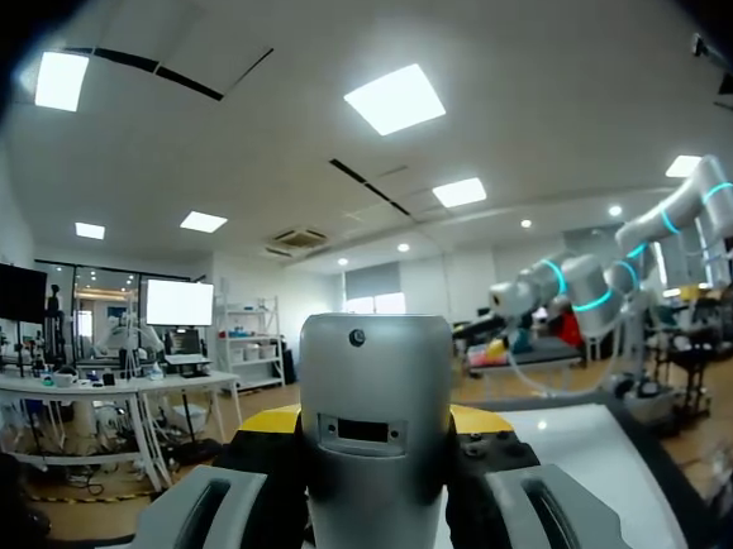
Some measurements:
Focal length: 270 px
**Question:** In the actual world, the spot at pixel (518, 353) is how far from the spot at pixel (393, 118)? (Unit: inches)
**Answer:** 78.9 inches.

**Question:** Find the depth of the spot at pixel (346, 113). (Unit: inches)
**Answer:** 73.5 inches.

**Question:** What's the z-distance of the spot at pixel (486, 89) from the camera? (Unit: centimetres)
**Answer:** 154.3 centimetres.

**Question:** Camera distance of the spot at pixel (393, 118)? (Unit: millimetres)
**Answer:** 1857 millimetres.

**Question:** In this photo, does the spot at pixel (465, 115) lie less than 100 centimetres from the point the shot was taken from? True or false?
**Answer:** False.

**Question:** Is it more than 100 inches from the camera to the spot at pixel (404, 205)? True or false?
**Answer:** True.

